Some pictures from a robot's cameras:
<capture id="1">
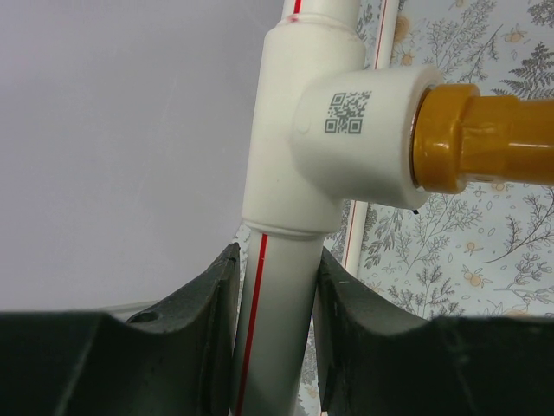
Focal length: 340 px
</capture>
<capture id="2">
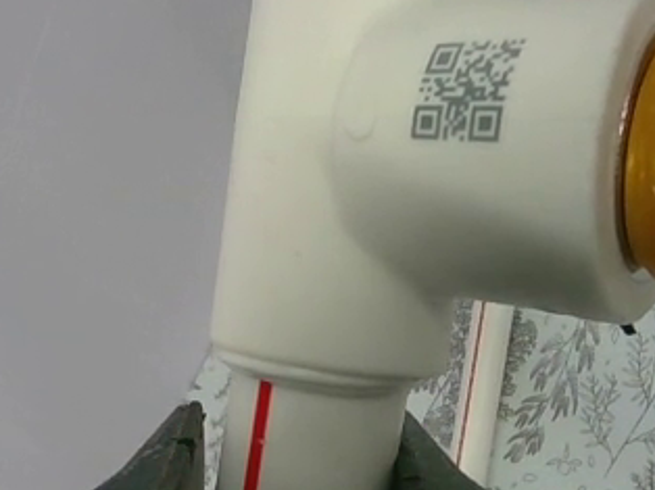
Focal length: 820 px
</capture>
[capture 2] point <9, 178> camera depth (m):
0.53
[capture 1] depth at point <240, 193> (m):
0.68
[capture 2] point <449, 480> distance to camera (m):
0.10
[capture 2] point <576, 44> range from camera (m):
0.09
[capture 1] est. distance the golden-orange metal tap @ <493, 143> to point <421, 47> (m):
0.48
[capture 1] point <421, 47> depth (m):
0.47
